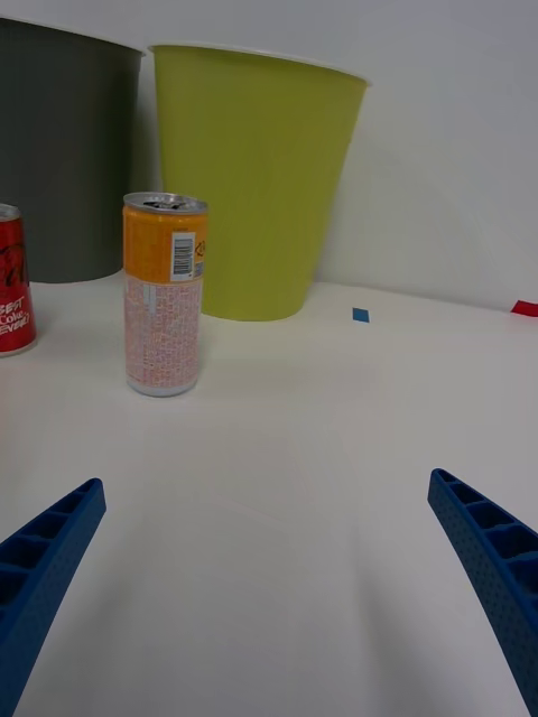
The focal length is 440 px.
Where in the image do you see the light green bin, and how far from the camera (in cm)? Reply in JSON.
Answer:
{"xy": [252, 180], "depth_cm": 37.9}

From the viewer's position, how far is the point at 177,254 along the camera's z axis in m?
0.267

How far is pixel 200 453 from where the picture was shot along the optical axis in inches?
10.79

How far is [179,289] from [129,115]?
0.286 m

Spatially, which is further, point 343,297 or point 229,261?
point 343,297

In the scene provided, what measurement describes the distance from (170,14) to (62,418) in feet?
1.552

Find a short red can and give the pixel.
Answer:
[12, 297]

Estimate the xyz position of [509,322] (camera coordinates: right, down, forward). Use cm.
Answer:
(31.5, -4.9, 56.9)

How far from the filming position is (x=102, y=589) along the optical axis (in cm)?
19.0

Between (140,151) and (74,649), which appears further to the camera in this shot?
(140,151)

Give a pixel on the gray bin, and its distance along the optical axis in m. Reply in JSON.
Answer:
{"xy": [62, 158], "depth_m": 0.410}

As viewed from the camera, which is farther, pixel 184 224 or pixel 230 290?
pixel 230 290

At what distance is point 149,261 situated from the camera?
10.49 inches

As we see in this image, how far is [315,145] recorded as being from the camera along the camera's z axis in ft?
1.232

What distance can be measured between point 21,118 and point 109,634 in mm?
408

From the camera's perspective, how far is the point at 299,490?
25.9 centimetres

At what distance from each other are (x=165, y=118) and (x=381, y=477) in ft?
1.148

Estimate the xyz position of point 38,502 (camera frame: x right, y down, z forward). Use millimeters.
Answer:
(-118, 74, 225)

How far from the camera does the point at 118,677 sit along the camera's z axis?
0.162 metres

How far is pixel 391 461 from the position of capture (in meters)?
0.293
